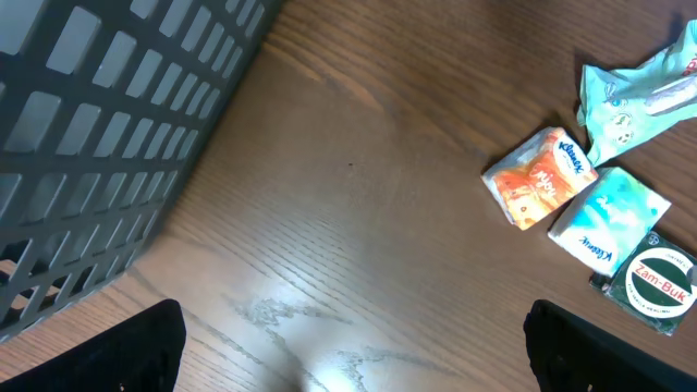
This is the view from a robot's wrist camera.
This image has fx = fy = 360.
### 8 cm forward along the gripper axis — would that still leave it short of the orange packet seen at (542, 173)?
yes

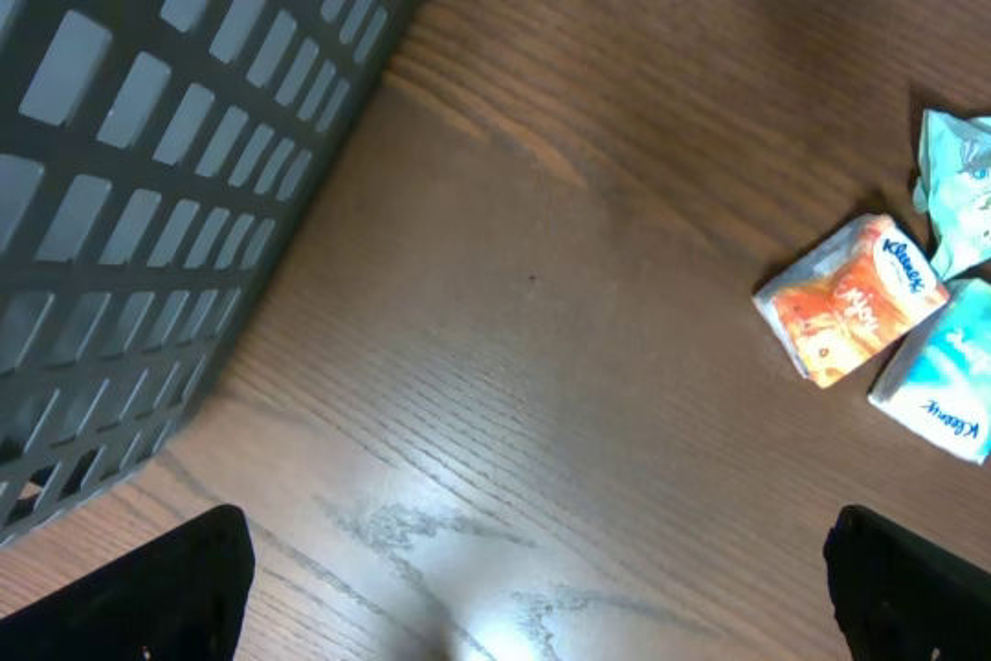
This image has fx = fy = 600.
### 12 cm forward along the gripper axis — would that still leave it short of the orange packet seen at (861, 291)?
yes

